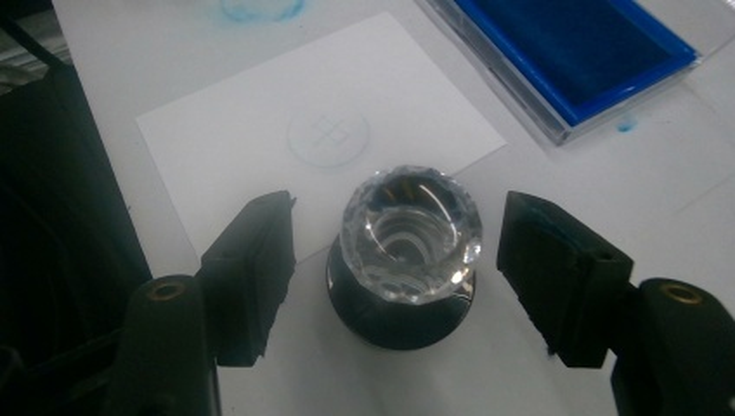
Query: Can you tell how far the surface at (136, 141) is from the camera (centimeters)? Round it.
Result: It's 18 centimeters away.
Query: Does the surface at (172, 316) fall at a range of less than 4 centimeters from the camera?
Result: Nope
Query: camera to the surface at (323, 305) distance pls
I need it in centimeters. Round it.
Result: Somewhere near 15 centimeters.
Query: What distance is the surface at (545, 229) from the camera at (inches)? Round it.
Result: Depth: 3 inches.
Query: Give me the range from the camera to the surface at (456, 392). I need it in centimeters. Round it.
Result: Estimated at 14 centimeters.
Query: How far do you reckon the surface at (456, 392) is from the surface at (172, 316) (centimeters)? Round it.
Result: That's roughly 11 centimeters.
